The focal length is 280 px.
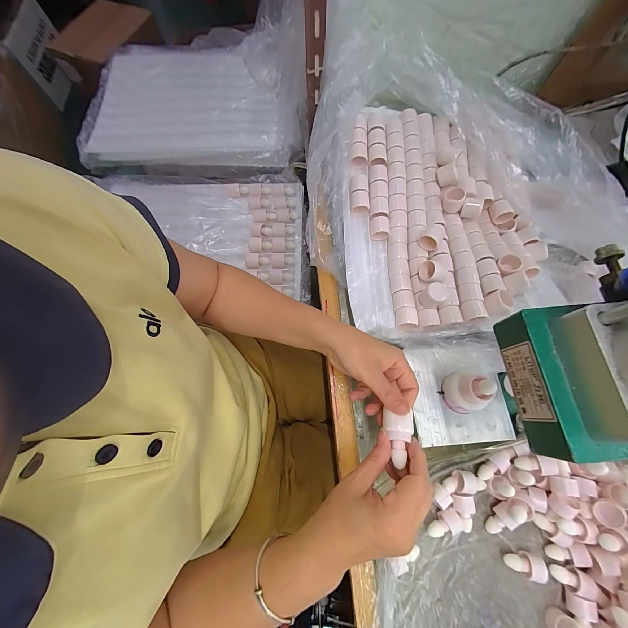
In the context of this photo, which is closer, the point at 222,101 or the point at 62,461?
the point at 62,461

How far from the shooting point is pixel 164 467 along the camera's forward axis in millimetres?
221

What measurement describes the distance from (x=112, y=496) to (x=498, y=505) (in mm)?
419

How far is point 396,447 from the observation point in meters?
0.27

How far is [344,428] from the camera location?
37.5cm

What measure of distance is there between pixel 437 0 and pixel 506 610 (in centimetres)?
83.8

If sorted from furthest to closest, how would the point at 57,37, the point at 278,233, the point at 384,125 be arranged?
the point at 57,37, the point at 278,233, the point at 384,125

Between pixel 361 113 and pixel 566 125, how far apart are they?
12.26 inches

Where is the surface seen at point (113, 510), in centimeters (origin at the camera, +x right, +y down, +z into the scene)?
(-13.2, 12.9, 18.3)

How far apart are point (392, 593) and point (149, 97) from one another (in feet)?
3.41

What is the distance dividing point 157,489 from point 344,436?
8.95 inches

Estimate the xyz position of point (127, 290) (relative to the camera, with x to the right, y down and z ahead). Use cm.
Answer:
(-14.6, -1.9, 22.0)

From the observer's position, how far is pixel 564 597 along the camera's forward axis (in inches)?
12.85

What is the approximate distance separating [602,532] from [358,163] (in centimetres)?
58.2

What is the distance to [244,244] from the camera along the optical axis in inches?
23.28

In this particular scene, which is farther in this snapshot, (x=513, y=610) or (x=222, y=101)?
(x=222, y=101)

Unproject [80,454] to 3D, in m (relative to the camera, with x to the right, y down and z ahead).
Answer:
(-0.141, 0.085, 0.169)

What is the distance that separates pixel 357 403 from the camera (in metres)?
0.40

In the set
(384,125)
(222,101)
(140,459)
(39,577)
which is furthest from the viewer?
(222,101)

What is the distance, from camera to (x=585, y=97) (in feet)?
1.82

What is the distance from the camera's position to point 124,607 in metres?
0.18

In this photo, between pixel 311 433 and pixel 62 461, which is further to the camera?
pixel 311 433

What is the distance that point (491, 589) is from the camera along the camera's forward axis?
33.5cm
